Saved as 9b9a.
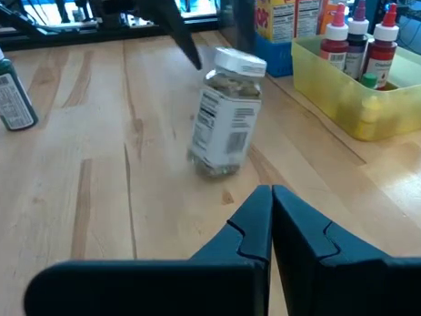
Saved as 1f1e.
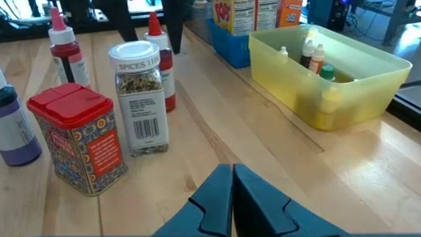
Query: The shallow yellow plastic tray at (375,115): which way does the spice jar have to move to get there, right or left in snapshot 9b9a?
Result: right
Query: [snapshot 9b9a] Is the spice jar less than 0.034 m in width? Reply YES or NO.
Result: NO
